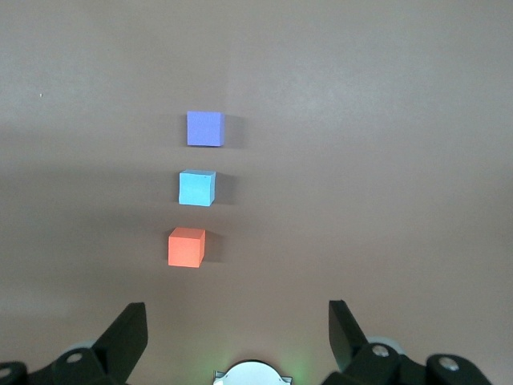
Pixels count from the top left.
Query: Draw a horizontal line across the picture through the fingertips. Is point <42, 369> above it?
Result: No.
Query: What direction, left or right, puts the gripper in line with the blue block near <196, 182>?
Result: Left.
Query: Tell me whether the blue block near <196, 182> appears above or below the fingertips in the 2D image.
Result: Above.
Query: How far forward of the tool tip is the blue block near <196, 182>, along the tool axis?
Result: Around 420 mm.
